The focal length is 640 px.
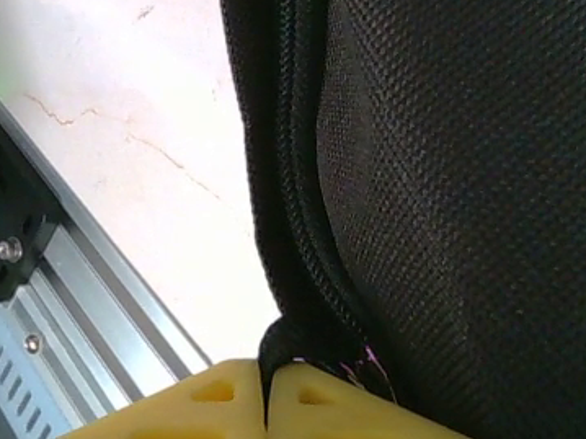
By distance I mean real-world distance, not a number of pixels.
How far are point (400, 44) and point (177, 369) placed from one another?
23.5 cm

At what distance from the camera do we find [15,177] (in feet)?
1.093

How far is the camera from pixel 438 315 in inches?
2.93

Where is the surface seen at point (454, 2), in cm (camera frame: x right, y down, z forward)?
(1.8, -2.4, 6.9)

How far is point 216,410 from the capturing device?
7.7 centimetres

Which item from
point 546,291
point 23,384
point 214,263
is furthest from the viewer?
point 23,384

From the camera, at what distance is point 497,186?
2.65 inches

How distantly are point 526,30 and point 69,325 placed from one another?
0.300m

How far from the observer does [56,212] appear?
1.064 feet

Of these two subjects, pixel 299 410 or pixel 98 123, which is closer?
pixel 299 410

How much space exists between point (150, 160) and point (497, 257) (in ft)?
0.774

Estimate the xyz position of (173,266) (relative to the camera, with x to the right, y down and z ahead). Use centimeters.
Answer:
(-5.2, 2.0, 28.0)

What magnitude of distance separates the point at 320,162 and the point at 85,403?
0.876 ft

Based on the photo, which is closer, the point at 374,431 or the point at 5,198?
the point at 374,431

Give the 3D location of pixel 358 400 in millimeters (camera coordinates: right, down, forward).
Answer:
(8, 22, 81)

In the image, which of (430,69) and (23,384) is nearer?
(430,69)

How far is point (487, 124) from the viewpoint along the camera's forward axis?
0.222ft

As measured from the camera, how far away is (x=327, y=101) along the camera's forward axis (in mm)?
88

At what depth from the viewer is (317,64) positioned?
89 mm

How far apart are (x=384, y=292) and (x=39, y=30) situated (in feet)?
1.014

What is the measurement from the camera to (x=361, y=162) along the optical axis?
0.265ft

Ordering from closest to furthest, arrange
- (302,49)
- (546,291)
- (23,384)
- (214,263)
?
(546,291), (302,49), (214,263), (23,384)
